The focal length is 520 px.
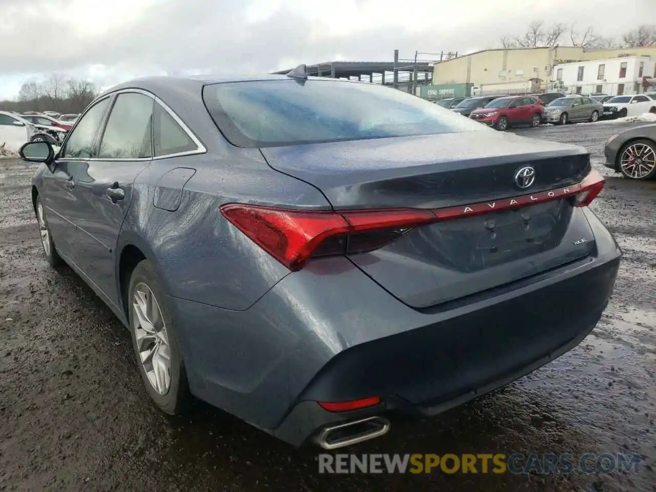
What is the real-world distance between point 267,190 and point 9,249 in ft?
16.6

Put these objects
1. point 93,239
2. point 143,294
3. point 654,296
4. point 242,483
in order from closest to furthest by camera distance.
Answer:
point 242,483, point 143,294, point 93,239, point 654,296

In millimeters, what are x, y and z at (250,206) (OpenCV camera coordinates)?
(-258, -133, 1744)

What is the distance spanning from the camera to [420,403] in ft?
5.61

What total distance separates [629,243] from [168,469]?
4.80m

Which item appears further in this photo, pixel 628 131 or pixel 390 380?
pixel 628 131

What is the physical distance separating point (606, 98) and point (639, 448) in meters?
41.0

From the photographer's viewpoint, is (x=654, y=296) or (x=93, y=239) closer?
(x=93, y=239)

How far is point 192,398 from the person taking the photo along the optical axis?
7.39 ft

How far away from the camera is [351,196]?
1632 mm

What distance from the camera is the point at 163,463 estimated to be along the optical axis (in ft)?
7.06

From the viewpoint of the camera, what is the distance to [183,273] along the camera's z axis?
6.57ft

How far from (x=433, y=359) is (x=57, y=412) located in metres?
1.92

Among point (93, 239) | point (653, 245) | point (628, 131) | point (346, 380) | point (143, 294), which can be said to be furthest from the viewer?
point (628, 131)

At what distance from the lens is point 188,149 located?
7.54ft

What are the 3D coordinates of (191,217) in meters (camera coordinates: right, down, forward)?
(-0.52, -0.11, 2.00)

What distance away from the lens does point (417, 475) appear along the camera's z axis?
6.77 feet

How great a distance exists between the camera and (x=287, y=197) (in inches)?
65.6

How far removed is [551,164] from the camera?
202 cm

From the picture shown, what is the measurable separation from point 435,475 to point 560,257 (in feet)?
3.28

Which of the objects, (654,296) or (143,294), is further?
(654,296)

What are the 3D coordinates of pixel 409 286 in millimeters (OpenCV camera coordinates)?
(261, 129, 1665)

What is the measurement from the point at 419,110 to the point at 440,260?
1411 mm
